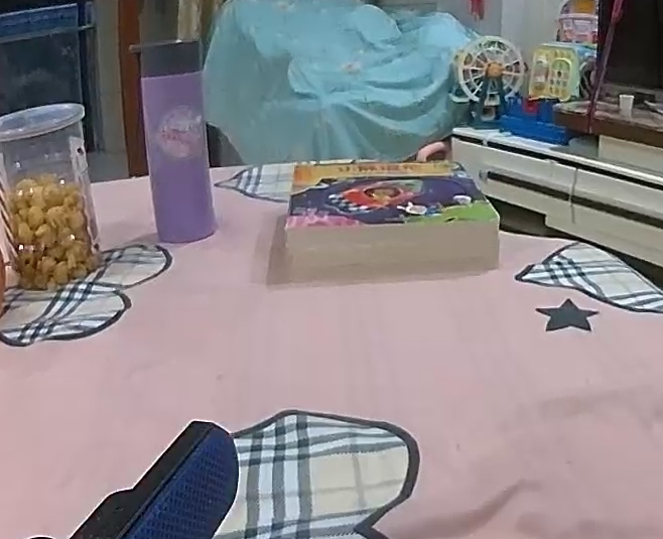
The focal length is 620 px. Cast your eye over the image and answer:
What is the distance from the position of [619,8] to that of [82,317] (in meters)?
1.596

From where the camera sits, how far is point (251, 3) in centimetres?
246.7

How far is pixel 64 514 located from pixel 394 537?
0.157 meters

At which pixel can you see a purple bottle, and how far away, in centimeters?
[179,141], 57.5 centimeters

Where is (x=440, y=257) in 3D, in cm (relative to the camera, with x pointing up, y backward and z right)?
(1.0, -50.1, 8.8)

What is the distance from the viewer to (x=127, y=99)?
2.719 metres

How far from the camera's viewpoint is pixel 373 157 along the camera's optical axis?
80.30 inches

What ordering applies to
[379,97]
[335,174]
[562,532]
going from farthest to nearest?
[379,97]
[335,174]
[562,532]

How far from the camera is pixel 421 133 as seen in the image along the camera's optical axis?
2.067 meters

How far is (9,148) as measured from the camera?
48.6cm

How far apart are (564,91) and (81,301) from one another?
1.737 metres

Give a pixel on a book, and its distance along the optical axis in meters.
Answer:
(388, 230), 0.496 meters

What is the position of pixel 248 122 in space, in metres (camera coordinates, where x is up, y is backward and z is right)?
(0.547, -2.313, -0.329)

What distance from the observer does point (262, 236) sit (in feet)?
2.006

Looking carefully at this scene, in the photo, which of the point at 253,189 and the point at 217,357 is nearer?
the point at 217,357

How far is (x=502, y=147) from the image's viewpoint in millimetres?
1894

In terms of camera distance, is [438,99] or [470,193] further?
[438,99]

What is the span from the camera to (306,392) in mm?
355

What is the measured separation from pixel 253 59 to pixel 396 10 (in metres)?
0.715
